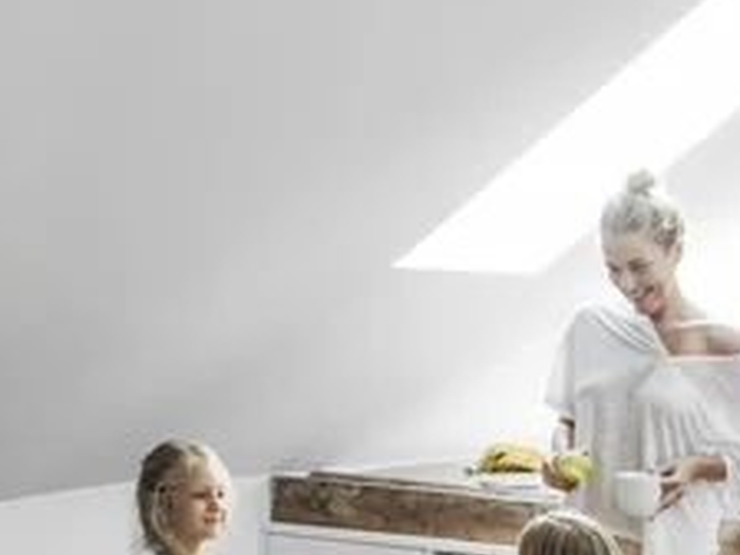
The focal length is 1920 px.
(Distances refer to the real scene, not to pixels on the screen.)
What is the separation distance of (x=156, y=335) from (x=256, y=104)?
88 cm

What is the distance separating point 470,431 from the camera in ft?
20.5

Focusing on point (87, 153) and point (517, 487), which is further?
point (517, 487)

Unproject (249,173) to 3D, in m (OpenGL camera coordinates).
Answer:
(-0.23, 0.20, -3.71)

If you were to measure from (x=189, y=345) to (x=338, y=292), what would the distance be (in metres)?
0.38

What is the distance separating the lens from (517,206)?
529 cm

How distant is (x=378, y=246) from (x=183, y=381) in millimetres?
581

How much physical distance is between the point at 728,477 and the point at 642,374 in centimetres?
28

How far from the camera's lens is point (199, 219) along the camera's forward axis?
149 inches

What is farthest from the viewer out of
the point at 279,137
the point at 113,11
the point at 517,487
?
the point at 517,487

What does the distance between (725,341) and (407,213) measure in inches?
30.7

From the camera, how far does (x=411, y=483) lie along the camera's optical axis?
5.23m

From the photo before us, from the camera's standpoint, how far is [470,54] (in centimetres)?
374

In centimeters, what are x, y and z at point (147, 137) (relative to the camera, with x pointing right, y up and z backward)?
(-39, 25, -340)

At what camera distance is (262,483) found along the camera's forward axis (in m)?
5.43

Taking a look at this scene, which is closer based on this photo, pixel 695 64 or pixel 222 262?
pixel 222 262

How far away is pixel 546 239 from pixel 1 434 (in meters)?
1.64

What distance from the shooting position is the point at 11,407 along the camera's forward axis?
422 centimetres

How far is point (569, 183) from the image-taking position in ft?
17.5

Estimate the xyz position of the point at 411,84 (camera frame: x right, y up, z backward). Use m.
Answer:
(0.08, 0.37, -3.71)

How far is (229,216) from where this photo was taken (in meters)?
3.84

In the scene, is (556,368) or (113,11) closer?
(113,11)

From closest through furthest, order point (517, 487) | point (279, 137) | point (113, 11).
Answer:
1. point (113, 11)
2. point (279, 137)
3. point (517, 487)
